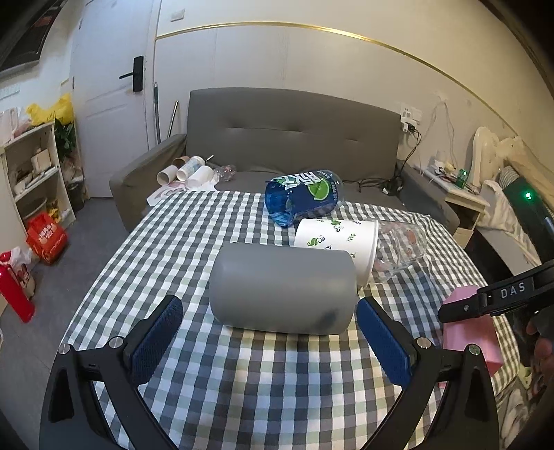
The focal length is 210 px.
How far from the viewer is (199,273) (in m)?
0.22

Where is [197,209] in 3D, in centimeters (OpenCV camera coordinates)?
(-11.6, -4.5, 33.1)

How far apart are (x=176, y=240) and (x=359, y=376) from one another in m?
0.26

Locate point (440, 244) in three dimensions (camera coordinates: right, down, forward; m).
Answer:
(0.320, 0.015, 0.301)

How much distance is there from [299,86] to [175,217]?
40.96 inches

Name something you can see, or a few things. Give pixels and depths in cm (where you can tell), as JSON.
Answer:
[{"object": "bedside cabinet", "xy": [464, 204]}, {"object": "grey sofa", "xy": [291, 138], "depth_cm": 98.8}, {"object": "blue cup", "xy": [303, 195], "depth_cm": 27.7}, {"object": "clear printed glass", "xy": [401, 249]}, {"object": "grey cup", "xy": [282, 293], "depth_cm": 13.8}, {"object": "white paper cup", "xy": [337, 240], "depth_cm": 19.5}]

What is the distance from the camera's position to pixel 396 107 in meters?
0.91

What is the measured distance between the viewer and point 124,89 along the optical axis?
91.3 centimetres

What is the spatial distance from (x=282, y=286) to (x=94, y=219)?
1.69 metres

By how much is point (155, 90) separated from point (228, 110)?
1.430 ft

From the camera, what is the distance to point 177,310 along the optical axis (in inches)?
3.90

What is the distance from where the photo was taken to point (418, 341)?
62mm

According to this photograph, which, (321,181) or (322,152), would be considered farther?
(322,152)

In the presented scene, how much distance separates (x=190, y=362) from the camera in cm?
14.0

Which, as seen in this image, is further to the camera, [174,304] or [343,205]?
[343,205]

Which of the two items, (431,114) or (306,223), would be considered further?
(431,114)

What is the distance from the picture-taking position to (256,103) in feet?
3.02

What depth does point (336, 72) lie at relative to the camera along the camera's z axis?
852mm
